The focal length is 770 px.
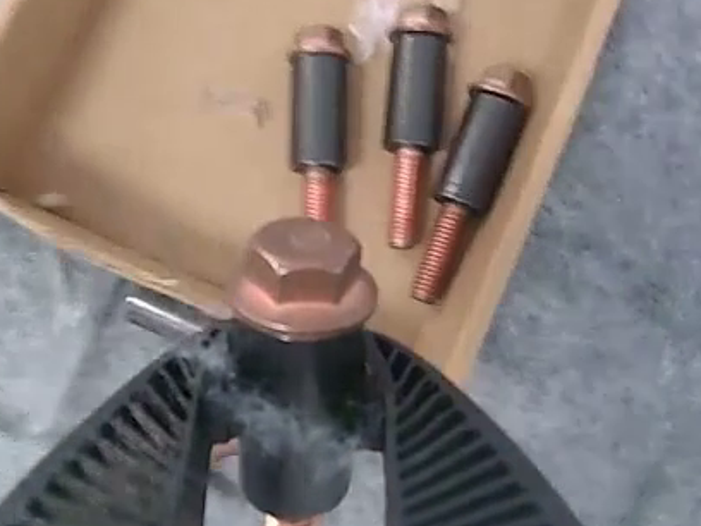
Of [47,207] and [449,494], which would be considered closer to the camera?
[449,494]

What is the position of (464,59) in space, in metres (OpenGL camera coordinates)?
(0.038, 0.069, -0.257)

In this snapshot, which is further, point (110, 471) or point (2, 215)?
point (2, 215)

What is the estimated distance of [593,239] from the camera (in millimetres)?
251

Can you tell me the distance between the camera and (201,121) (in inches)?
10.03

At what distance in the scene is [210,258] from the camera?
0.249m

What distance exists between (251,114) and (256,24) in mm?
31

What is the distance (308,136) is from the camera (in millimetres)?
239

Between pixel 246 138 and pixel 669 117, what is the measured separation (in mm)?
141

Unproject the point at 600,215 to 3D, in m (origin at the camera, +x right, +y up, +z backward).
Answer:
(0.081, 0.015, -0.252)

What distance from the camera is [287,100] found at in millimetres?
256

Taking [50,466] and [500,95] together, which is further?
[500,95]

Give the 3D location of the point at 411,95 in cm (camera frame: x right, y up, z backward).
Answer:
(1.9, 5.3, -24.3)

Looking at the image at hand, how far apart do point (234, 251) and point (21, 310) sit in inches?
2.78

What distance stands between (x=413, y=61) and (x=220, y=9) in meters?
0.069

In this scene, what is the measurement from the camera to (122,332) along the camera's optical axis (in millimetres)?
247

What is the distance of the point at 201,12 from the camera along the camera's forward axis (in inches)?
10.20

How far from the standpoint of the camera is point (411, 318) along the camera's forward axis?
24.7cm

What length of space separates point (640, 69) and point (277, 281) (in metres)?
0.197

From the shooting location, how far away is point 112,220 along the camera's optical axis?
25.0 cm

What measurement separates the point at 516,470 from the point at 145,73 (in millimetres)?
203
